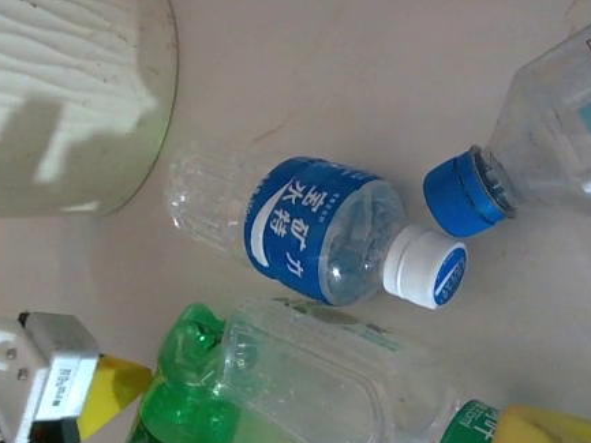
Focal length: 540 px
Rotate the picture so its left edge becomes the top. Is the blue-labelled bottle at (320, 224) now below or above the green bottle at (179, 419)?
below
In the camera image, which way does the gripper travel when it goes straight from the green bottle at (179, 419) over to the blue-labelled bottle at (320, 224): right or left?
right
